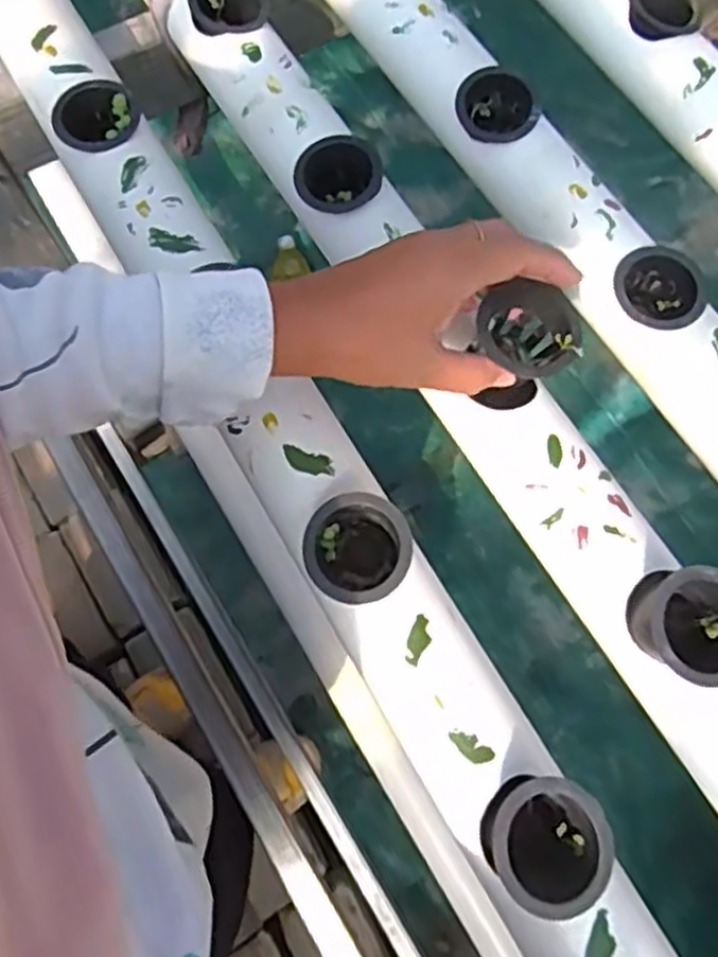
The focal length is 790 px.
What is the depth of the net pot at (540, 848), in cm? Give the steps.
Edge pixels: (549, 776), (550, 921)
Real size ≈ 6.5 cm
Size in the image = sqrt((550 - 549)^2 + (921 - 776)^2) = 145 px
Depth = focal length * real size / size in the image = 790 * 6.5 / 145 = 35.4 cm
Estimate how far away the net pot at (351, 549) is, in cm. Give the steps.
Edge pixels: (358, 492), (358, 605)
Real size ≈ 5.8 cm
Size in the image = 605 - 492 = 113 px
Depth = focal length * real size / size in the image = 790 * 5.8 / 113 = 40.5 cm
